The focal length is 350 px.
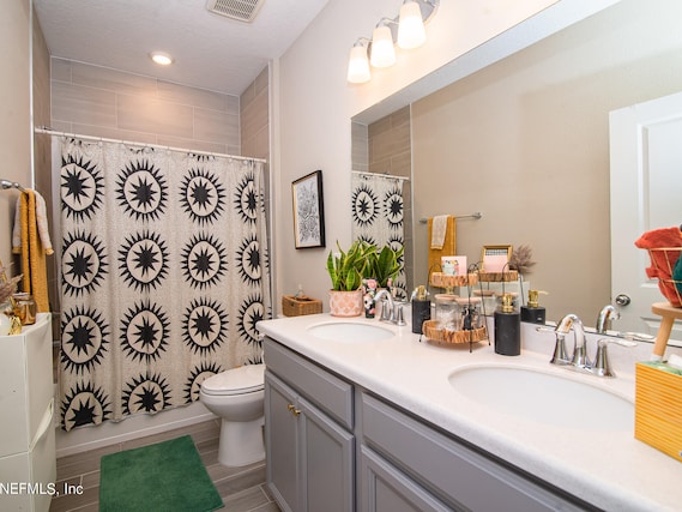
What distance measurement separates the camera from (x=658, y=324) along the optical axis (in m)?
0.88

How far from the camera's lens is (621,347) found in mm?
906

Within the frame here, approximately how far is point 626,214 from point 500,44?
67 centimetres

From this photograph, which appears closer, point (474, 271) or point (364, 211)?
point (474, 271)

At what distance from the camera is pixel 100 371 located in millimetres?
2155

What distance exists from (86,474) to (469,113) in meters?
2.59

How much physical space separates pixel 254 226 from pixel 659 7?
231 centimetres

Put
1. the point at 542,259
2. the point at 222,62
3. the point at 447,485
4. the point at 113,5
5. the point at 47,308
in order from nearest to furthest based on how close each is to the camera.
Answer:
the point at 447,485
the point at 542,259
the point at 47,308
the point at 113,5
the point at 222,62

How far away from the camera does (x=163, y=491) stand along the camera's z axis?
5.64 ft

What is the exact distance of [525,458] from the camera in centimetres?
56

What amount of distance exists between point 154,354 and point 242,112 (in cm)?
215

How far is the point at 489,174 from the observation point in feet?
4.04

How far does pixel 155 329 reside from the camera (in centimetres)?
231

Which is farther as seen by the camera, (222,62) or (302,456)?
(222,62)

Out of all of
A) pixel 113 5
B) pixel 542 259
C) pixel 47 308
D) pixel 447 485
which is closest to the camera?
pixel 447 485

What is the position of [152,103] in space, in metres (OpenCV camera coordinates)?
(-1.54, -1.24, 2.84)

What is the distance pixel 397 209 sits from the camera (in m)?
1.62

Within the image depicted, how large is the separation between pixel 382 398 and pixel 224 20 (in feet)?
7.76

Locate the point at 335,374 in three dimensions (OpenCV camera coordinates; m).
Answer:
(-0.02, 0.37, 1.09)

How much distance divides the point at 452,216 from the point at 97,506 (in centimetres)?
208

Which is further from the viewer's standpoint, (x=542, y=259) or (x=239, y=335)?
(x=239, y=335)

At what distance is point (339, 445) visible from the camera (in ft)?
3.44

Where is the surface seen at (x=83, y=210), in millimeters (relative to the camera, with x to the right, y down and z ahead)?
(-1561, -276, 2099)
